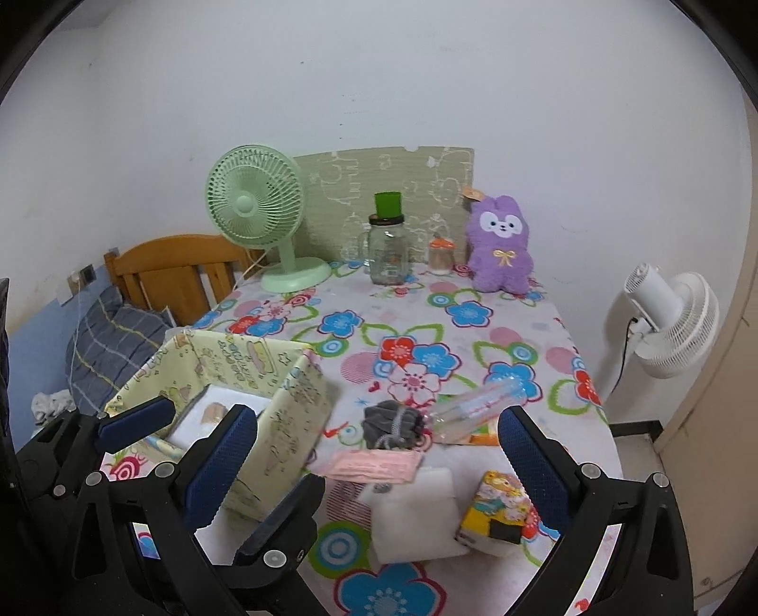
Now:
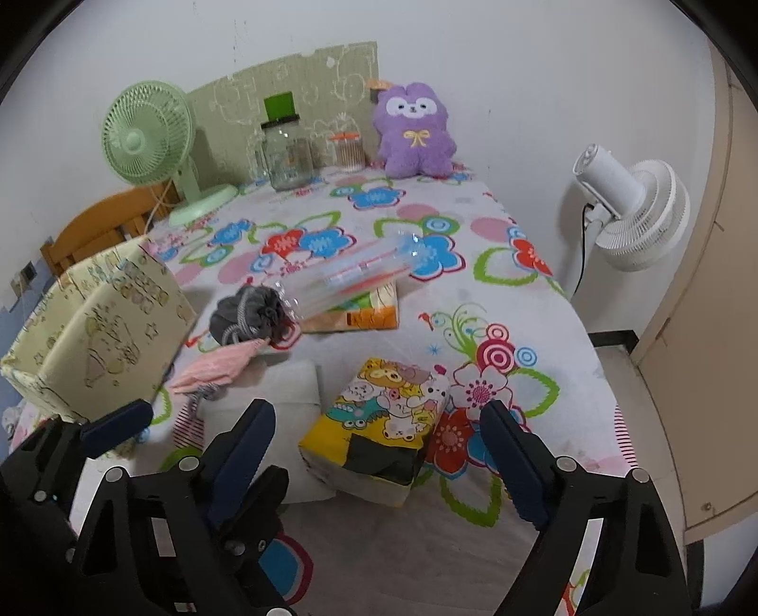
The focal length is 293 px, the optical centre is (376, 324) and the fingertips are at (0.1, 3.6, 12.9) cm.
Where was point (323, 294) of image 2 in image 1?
[465, 427]
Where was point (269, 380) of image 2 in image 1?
[424, 481]
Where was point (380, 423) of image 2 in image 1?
[502, 512]
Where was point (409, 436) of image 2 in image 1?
[518, 519]
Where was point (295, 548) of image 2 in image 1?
[435, 586]
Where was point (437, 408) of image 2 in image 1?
[529, 503]
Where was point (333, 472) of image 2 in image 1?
[479, 540]
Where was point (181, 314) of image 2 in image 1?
[324, 410]
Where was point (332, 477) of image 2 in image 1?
[476, 542]
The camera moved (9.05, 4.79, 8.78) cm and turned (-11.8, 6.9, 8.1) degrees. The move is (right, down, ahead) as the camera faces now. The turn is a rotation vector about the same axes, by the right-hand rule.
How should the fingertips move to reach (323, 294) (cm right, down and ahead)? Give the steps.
Match in image 1: (465, 427)
Lens distortion: too large to triangulate
Depth ≈ 18.2 cm
Right of the camera = (x - centre x) * depth / focal length = (323 - 376) * 18.2 / 293 = -3.3 cm
Down from the camera = (y - centre y) * depth / focal length = (294 - 324) * 18.2 / 293 = -1.9 cm
Offset = (right, down, depth) - fingertips = (-3.3, -1.9, 18.2) - (0.1, 3.6, 12.9) = (-3.4, -5.5, 5.3) cm
Is that point where the fingertips would close? no
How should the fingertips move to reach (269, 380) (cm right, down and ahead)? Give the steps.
Match in image 1: (424, 481)
Lens distortion: too large to triangulate
Depth ≈ 16.9 cm
Right of the camera ≈ -6.6 cm
Down from the camera ≈ 3.4 cm
Offset = (right, down, depth) - fingertips = (-6.6, 3.4, 16.9) - (0.1, 3.6, 12.9) = (-6.7, -0.2, 4.0) cm
Is that point where the fingertips would close? no
